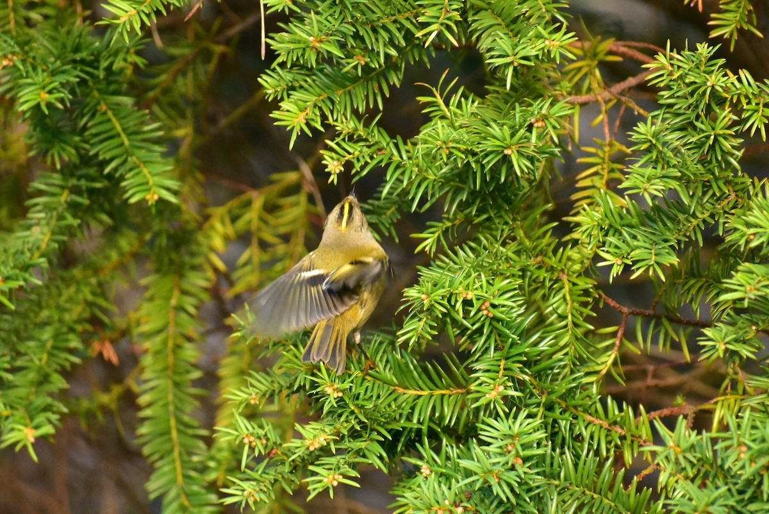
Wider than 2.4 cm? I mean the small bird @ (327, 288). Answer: yes
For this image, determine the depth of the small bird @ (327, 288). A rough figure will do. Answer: roughly 45 cm
